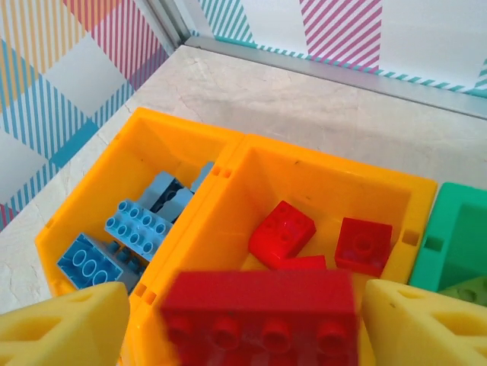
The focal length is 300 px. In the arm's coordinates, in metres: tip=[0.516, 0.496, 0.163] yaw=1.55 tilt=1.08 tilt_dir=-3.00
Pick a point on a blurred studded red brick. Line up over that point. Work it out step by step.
Blurred studded red brick: at (259, 305)
Spot straight below the gripper: (250, 301)
Offset right in the picture ≈ 0.003 m
Offset up in the picture ≈ -0.002 m
Picture right, in the arm's axes = (cos(yaw), sin(yaw)) = (cos(1.55), sin(1.55)) = (0.021, 1.000)
Picture up, in the arm's axes = (-sin(yaw), cos(yaw)) = (-1.000, 0.021)
Move = offset right × picture right + offset up × picture up = 0.003 × (0.021, 1.000) + (-0.002) × (-1.000, 0.021) = (0.002, 0.003) m
Goal = tip + move = (0.516, 0.496) + (0.002, 0.003) = (0.518, 0.499) m
Length of the move = √(0.002² + 0.003²) = 0.004 m
Already lined up (within 0.02 m)? 0.004 < 0.02, so yes
